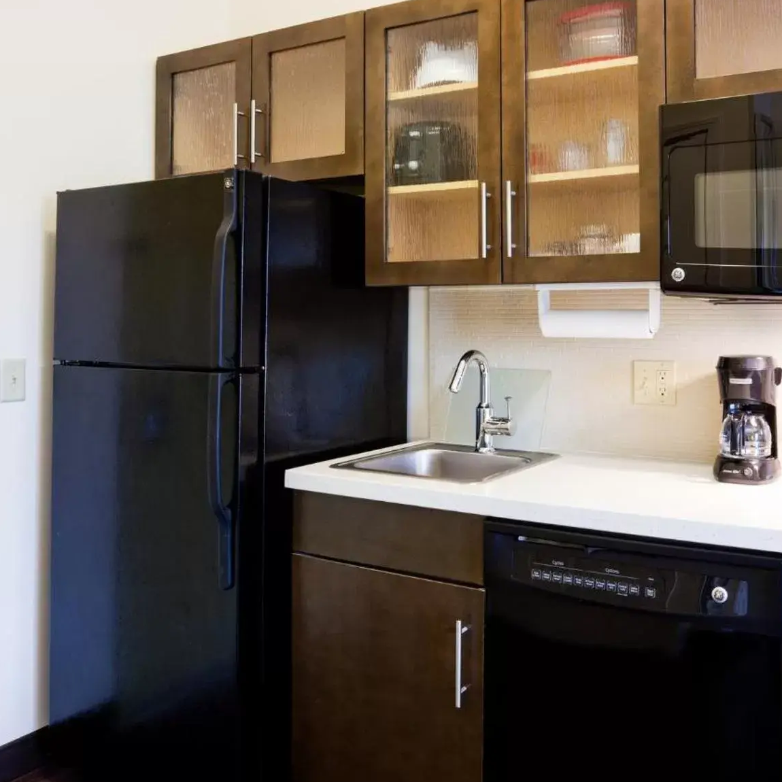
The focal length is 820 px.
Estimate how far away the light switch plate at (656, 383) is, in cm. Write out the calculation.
Edges: (654, 361), (654, 405)
True span ≈ 11.6 cm
Apparent span = 405 − 361 = 44 px
Depth = focal length × true span / apparent span = 820 × 11.6 / 44 = 216.2 cm
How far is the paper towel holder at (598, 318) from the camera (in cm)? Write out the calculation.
Edges: (537, 311), (661, 311)
True span ≈ 30.5 cm
Apparent span = 661 − 537 = 124 px
Depth = focal length × true span / apparent span = 820 × 30.5 / 124 = 201.7 cm
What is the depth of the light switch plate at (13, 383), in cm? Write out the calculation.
Edges: (13, 358), (13, 402)
True span ≈ 11.7 cm
Apparent span = 402 − 358 = 44 px
Depth = focal length × true span / apparent span = 820 × 11.7 / 44 = 218.0 cm
